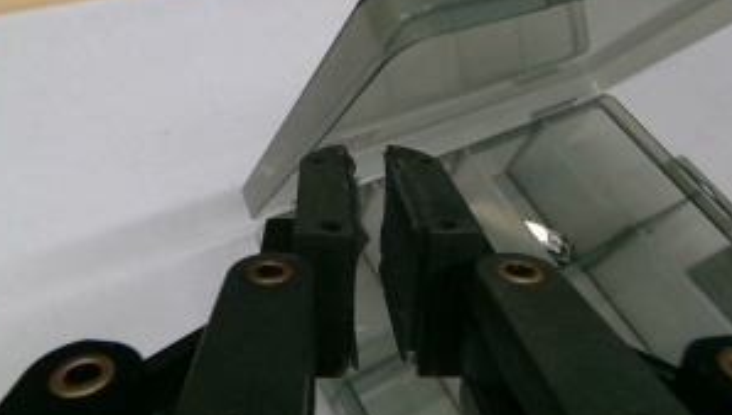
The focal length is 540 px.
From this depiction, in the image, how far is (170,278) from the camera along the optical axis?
220 mm

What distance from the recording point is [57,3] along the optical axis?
1.033ft

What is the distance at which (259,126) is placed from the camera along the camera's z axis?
27.3 centimetres

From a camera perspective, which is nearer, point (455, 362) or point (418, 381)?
point (455, 362)

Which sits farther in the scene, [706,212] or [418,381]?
[706,212]

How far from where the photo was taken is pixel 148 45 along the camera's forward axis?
0.939ft

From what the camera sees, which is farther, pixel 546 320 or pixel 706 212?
pixel 706 212

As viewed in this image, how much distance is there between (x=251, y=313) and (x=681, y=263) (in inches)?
10.51

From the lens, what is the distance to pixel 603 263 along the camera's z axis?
10.00 inches

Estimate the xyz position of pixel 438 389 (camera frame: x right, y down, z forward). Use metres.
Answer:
(0.029, 0.074, 0.220)

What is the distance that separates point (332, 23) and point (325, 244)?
27.7 centimetres

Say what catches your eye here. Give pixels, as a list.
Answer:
- lid [499, 57]

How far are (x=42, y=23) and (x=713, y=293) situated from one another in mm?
370

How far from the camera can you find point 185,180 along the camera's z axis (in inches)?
9.72

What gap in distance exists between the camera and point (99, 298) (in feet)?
0.687

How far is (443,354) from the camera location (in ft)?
0.274

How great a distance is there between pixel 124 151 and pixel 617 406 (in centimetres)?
24.6

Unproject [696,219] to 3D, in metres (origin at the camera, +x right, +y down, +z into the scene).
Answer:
(0.154, 0.006, 0.259)
